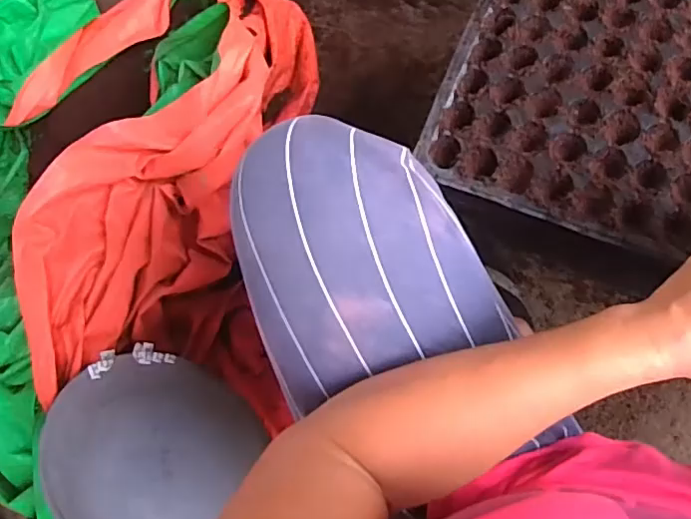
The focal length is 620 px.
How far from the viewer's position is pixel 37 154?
1.182 meters

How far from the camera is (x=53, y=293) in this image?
2.389 ft

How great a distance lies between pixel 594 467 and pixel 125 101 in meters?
1.021

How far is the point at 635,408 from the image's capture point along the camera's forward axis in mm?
701

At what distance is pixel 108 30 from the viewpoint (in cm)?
108.6

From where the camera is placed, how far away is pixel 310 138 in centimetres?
40.5

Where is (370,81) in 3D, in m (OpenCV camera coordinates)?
(0.034, -0.269, 0.909)

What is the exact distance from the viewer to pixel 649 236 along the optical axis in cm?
44.7

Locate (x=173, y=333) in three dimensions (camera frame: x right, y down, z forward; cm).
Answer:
(-24.5, 10.6, 84.0)

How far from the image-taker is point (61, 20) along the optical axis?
114.0 cm

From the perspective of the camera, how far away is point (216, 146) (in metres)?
0.772

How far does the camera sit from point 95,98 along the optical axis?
3.639ft

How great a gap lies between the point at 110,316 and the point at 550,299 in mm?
565

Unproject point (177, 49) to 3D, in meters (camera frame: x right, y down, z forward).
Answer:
(-0.277, -0.319, 0.908)
